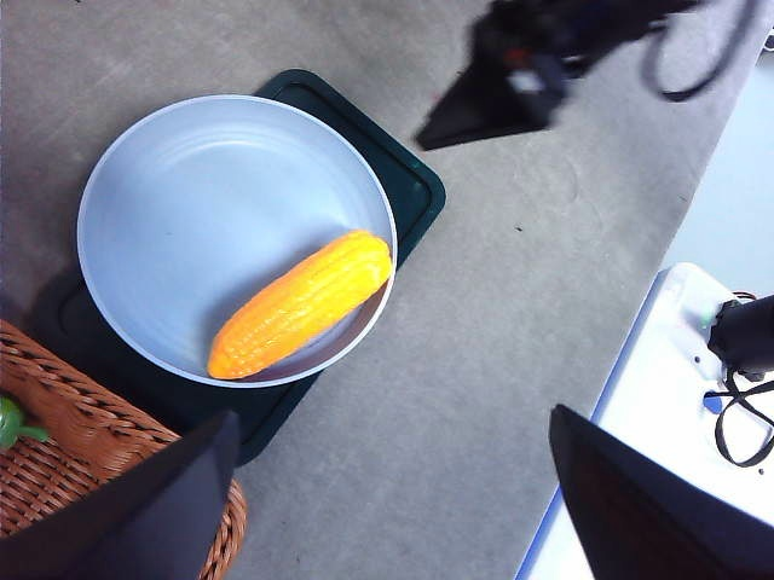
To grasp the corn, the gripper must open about 1.7 inches.
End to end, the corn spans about 5.6 inches.
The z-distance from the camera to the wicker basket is 11.8 inches.
